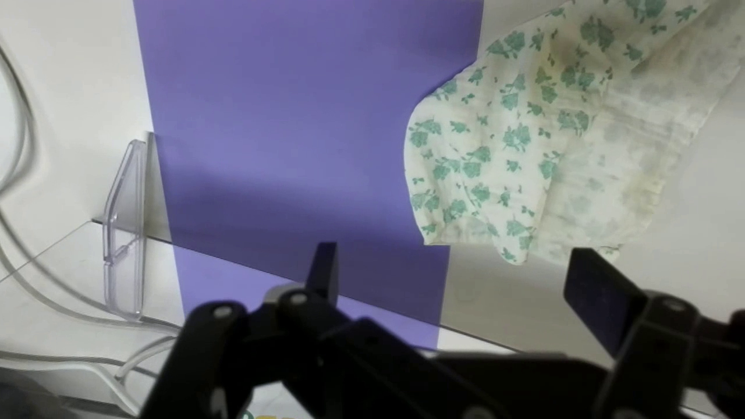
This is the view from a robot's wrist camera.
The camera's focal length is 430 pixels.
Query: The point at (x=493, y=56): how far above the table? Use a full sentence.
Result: The point at (x=493, y=56) is 1.6 centimetres above the table.
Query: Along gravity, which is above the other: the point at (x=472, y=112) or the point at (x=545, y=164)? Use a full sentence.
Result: The one that's higher is the point at (x=545, y=164).
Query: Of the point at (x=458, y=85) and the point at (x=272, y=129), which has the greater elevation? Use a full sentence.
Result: The one that's higher is the point at (x=458, y=85).
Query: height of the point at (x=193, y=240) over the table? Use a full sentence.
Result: The point at (x=193, y=240) is 0.0 centimetres above the table.
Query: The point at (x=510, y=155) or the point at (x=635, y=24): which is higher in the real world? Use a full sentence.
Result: Of the point at (x=510, y=155) and the point at (x=635, y=24), the point at (x=510, y=155) is higher.
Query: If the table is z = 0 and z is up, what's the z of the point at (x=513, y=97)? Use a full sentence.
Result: Measured up from the table, the point at (x=513, y=97) is at 2.5 centimetres.
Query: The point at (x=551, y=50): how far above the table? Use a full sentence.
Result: Relative to the table, the height of the point at (x=551, y=50) is 2.2 centimetres.
